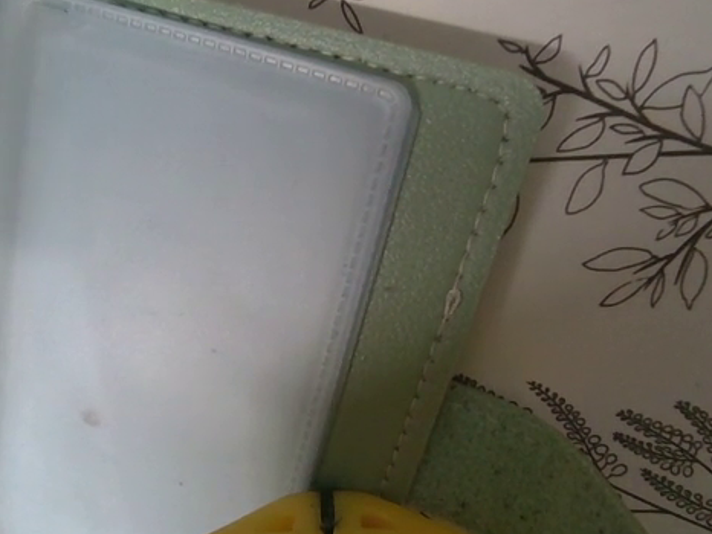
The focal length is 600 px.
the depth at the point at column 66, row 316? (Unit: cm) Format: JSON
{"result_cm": 9.0}
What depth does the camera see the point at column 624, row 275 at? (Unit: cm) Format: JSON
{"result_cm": 7.9}
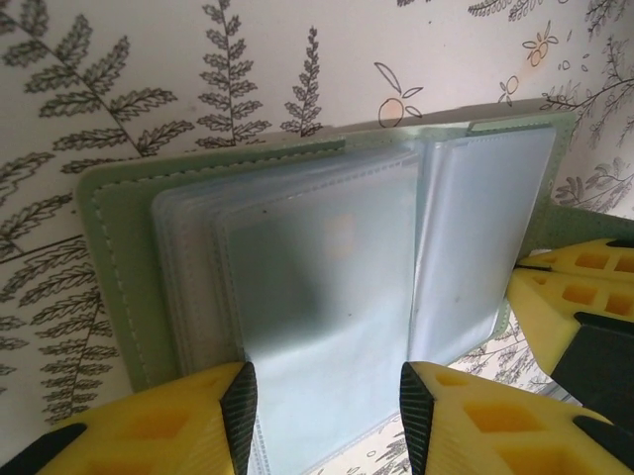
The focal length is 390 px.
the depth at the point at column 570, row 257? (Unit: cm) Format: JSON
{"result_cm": 15.6}
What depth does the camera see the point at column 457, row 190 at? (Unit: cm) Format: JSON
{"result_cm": 11.7}
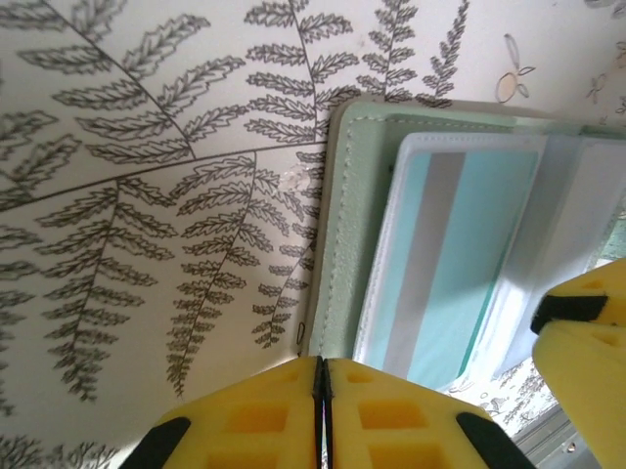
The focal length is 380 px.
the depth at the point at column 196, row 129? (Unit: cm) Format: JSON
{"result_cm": 6.5}
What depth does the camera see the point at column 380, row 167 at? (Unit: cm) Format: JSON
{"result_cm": 8.8}
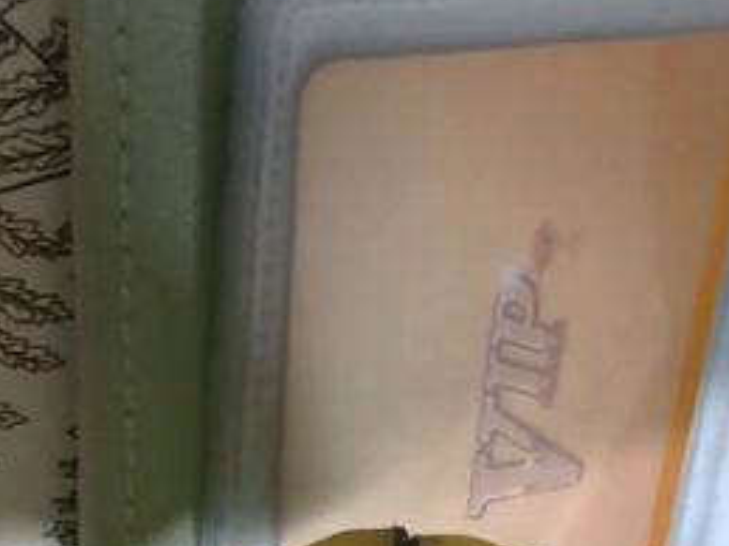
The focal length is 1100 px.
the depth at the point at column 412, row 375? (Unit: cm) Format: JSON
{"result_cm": 11.0}
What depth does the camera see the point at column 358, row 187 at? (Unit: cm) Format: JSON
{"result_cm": 10.0}
